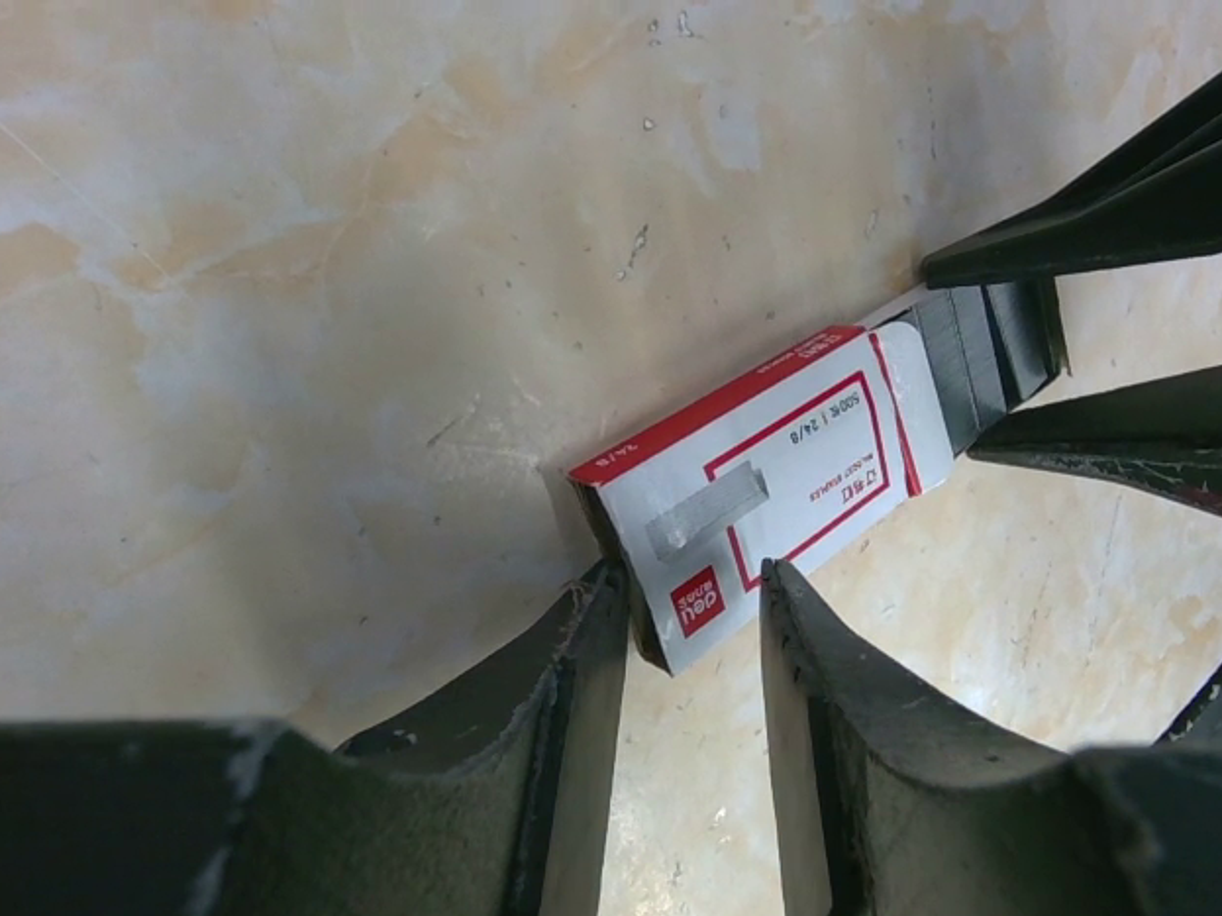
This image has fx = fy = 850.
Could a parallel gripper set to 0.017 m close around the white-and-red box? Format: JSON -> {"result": false}
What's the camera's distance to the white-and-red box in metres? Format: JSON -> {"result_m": 0.156}
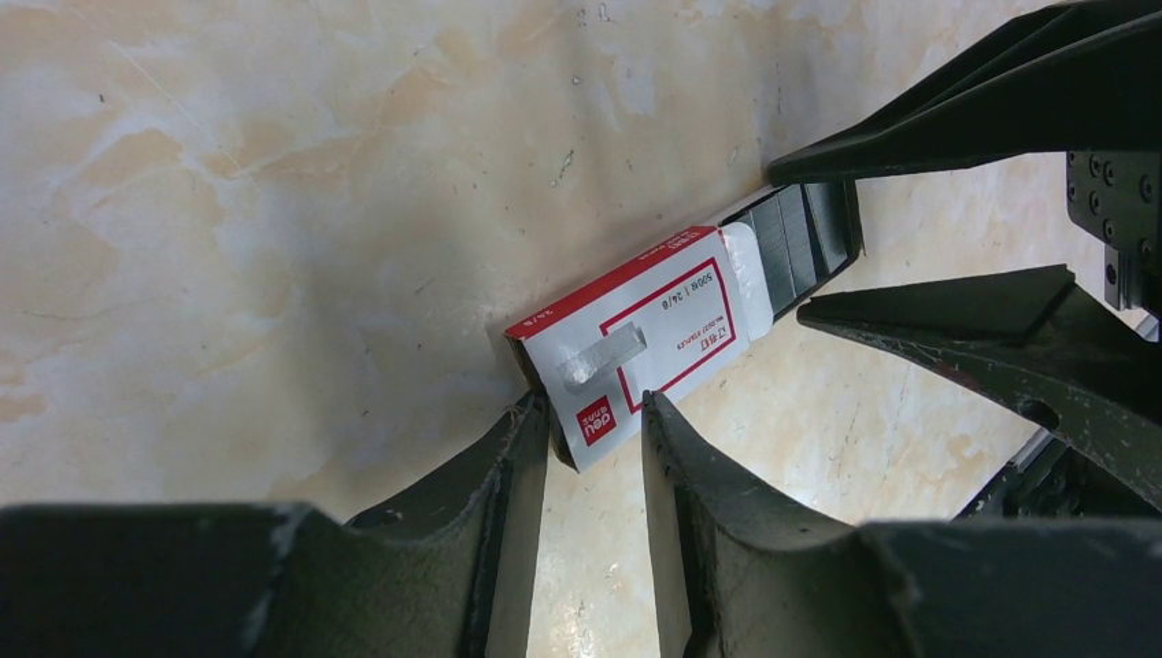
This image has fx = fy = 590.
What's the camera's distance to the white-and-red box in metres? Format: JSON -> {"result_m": 0.157}
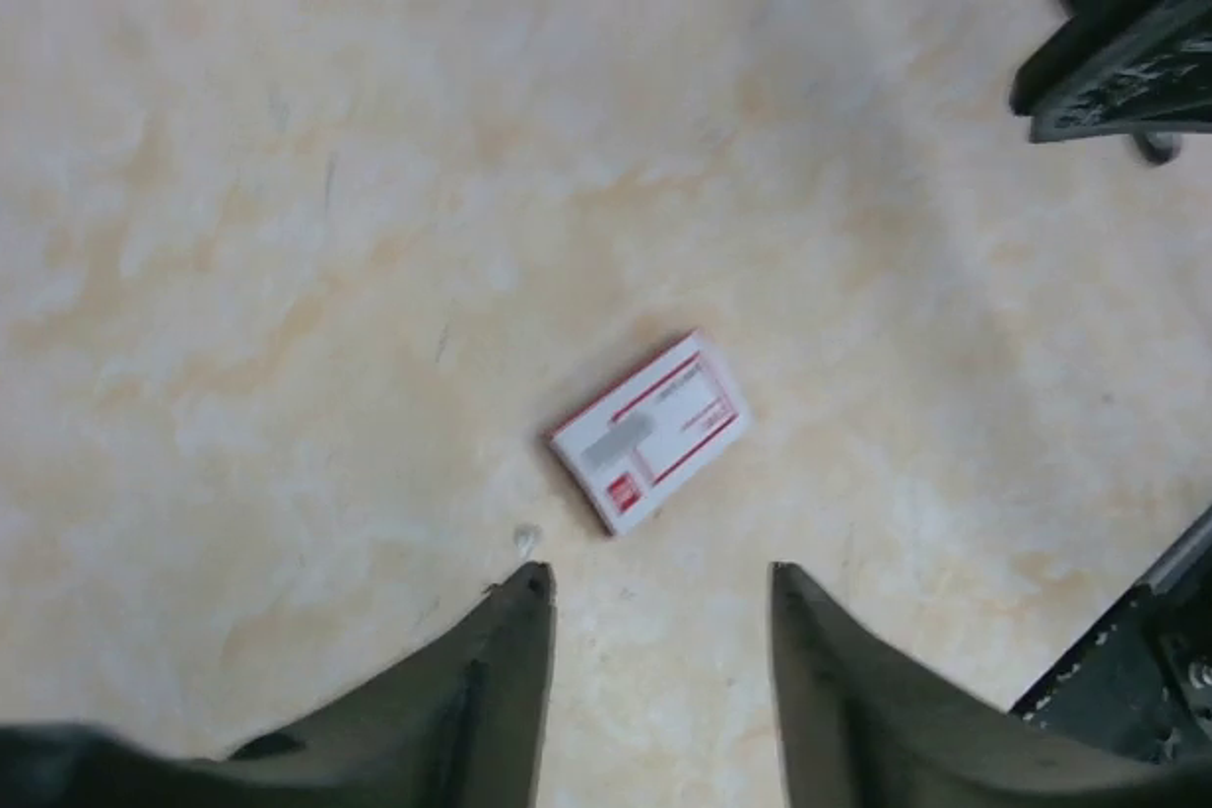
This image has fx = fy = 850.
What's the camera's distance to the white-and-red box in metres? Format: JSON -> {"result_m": 0.281}
